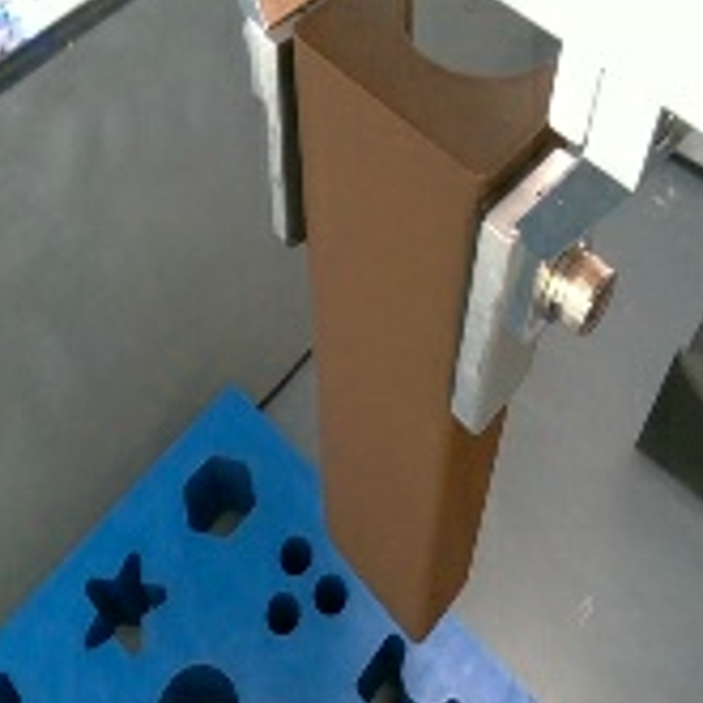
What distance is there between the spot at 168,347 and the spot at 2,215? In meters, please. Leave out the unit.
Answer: 0.110
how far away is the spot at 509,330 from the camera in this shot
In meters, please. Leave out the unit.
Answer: 0.123
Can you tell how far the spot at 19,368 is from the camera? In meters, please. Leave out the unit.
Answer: 0.385
